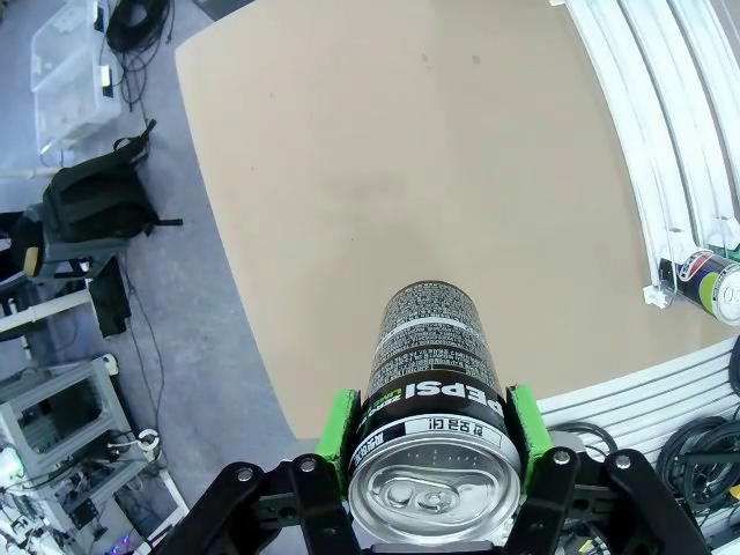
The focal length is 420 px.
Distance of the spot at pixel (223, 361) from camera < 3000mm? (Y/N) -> Y
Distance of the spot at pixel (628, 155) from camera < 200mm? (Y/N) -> N
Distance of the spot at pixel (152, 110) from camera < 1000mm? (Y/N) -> N
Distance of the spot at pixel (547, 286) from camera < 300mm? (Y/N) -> N
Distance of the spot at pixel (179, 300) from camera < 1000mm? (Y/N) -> N
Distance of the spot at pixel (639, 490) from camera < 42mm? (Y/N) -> N
